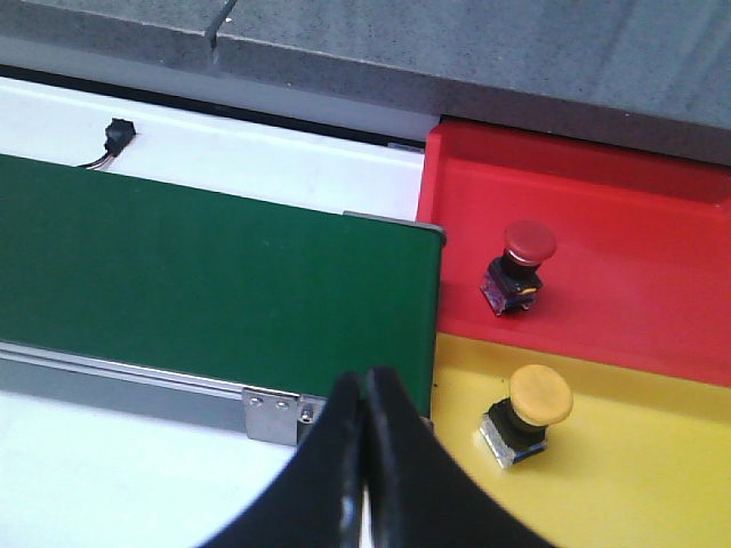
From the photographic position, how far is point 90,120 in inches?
22.16

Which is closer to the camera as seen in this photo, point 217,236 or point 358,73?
point 217,236

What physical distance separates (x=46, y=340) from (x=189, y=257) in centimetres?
9.7

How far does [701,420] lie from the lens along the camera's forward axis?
415mm

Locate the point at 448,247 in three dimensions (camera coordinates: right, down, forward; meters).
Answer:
(0.078, -0.012, 0.504)

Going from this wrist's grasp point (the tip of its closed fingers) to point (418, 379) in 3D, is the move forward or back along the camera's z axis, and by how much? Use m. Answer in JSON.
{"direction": "forward", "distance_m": 0.225}

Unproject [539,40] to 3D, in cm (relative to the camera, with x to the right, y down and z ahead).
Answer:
(17.9, -22.1, 56.9)

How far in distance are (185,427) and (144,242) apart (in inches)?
5.05

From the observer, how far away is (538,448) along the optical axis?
14.38 inches

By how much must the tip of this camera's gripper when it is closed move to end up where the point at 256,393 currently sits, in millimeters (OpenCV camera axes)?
(-65, 46, 213)

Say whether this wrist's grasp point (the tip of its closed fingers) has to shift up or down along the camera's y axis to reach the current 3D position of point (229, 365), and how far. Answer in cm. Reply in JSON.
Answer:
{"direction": "down", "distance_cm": 3.1}

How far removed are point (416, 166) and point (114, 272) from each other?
312 millimetres

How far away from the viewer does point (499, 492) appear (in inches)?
14.66

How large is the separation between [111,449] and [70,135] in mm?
325

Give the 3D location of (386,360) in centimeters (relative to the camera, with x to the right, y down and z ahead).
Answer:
(1.5, 6.1, 34.7)

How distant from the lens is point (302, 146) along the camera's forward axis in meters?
0.571

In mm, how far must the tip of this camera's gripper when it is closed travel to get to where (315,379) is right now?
224

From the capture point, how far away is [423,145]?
0.589m

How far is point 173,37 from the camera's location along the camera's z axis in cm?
51.6

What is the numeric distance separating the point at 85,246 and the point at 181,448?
0.149 meters

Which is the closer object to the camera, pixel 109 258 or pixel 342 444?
pixel 342 444

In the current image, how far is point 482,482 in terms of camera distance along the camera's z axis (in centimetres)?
37.6

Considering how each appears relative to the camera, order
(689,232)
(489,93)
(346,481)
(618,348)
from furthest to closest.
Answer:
(689,232), (489,93), (618,348), (346,481)

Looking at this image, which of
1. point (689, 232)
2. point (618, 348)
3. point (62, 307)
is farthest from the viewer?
point (689, 232)

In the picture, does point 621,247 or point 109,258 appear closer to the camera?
point 109,258

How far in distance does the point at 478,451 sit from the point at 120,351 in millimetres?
242

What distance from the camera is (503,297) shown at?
44.2cm
